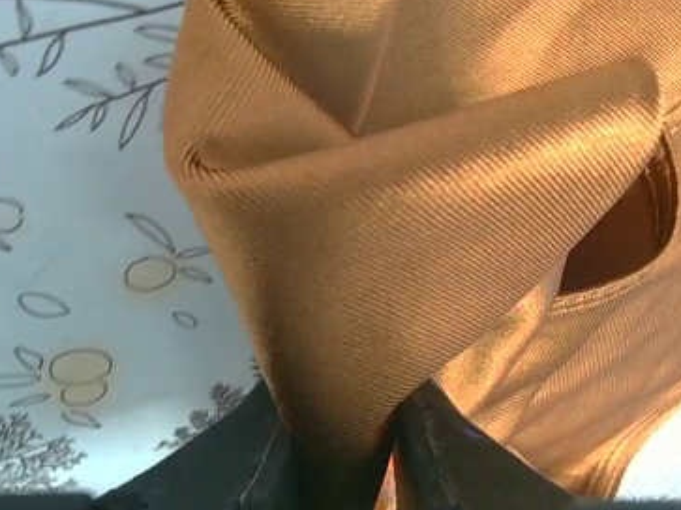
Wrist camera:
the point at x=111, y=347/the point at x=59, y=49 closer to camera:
the point at x=59, y=49
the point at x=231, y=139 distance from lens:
0.101 m
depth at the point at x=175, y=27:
0.098 m
